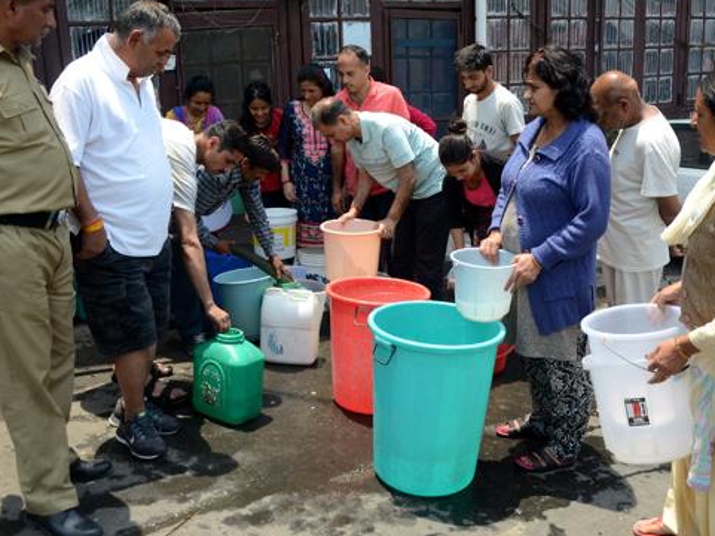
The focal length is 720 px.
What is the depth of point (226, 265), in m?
4.63
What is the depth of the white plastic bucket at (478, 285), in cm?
294.3
